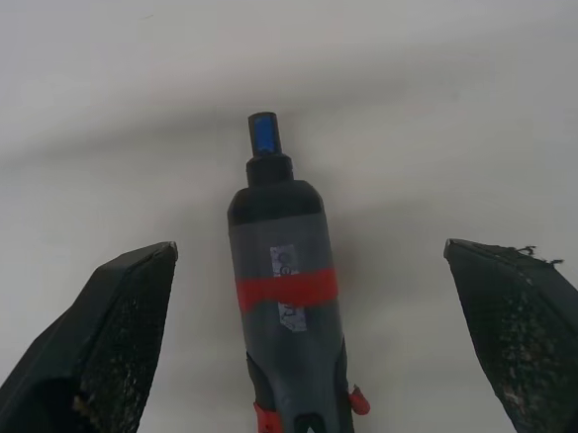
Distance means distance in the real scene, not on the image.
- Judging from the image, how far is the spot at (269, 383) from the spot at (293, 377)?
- 0.3 inches
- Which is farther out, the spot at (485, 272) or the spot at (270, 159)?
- the spot at (270, 159)
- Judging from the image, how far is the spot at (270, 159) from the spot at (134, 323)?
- 3.0 inches
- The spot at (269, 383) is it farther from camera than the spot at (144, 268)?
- yes
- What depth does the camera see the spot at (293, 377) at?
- 4.8 inches
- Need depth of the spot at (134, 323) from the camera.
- 2.8 inches
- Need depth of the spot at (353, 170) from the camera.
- 6.0 inches
